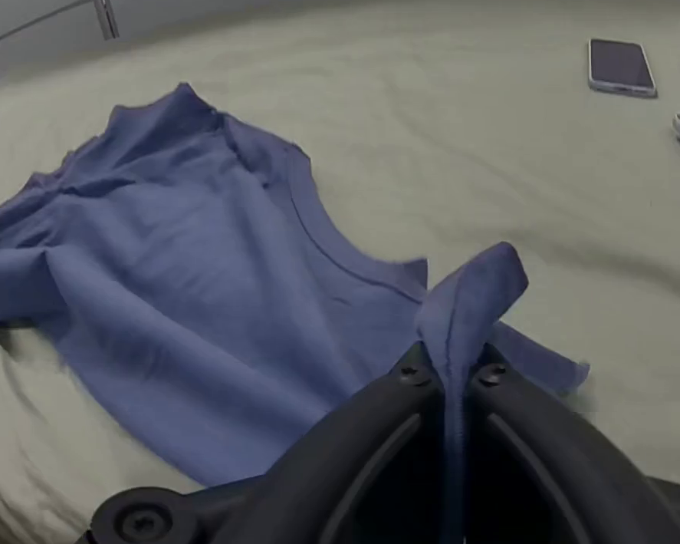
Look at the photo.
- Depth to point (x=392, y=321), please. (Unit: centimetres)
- Around 21.8 cm.
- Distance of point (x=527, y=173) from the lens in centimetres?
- Around 29.4 cm.
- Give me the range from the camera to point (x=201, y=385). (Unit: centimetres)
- Around 21.4 cm.
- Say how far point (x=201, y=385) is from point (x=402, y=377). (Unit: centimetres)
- Around 14.7 cm.
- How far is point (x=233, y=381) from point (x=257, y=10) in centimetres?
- Around 93.4 cm.
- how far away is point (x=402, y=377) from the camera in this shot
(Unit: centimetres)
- Around 9.7 cm.
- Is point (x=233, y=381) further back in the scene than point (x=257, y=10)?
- No.
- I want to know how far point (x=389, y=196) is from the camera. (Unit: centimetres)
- Around 31.1 cm.
